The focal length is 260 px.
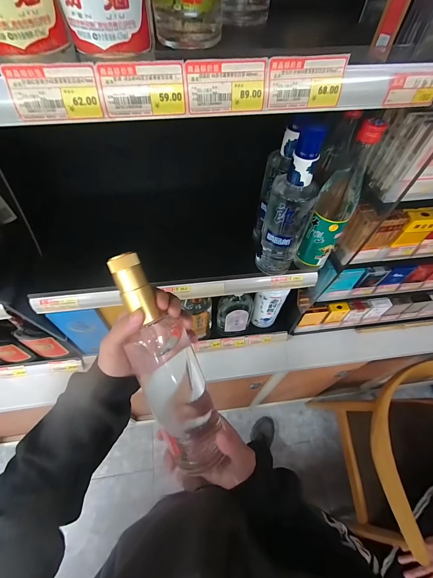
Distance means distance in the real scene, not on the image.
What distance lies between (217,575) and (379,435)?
0.71 m

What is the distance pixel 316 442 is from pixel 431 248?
1175 mm

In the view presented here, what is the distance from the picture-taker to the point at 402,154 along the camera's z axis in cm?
35.3

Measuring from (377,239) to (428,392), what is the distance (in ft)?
4.73

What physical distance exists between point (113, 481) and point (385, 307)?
1.36 meters

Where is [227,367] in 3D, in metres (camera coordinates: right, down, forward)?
(0.032, 0.225, 0.756)

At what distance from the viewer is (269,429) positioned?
4.327 ft

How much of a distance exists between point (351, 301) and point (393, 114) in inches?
18.21

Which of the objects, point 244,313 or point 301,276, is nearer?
point 301,276

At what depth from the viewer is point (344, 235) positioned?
50.4 cm

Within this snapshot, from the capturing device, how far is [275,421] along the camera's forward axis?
4.608 ft

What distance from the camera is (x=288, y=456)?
129.5 cm

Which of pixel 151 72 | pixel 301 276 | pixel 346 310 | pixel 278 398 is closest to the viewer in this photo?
pixel 151 72

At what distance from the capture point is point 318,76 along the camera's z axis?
23.8 cm

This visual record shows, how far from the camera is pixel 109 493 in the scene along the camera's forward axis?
3.957 feet

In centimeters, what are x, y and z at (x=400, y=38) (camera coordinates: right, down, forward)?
(17.8, -24.2, 25.6)

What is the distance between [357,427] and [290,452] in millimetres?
474

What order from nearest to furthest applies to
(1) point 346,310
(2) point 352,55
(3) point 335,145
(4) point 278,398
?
(2) point 352,55
(3) point 335,145
(1) point 346,310
(4) point 278,398

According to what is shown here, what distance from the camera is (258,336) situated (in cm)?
76.8

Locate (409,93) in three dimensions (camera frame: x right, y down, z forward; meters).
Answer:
(0.185, -0.187, 0.253)

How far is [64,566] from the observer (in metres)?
1.03

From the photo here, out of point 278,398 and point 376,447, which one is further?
point 278,398

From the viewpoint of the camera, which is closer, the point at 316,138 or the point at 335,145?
the point at 316,138
